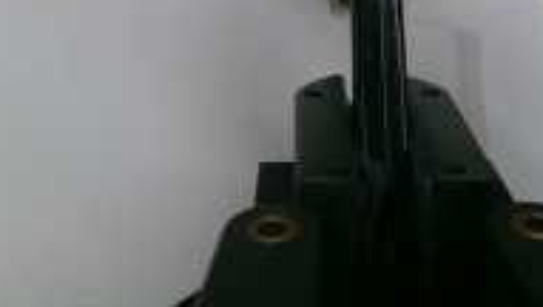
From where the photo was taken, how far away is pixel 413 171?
0.275 ft

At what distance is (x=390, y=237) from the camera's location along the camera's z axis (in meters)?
0.085

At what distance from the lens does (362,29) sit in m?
0.092

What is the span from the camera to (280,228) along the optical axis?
74 mm

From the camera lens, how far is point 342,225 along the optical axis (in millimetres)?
78

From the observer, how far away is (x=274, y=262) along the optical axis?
0.067 m

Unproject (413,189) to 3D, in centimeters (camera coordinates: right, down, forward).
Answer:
(1.9, 0.5, 8.3)

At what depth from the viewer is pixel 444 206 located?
0.247 feet

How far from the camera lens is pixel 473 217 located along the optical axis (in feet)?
0.247

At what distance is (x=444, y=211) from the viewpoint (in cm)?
7.5
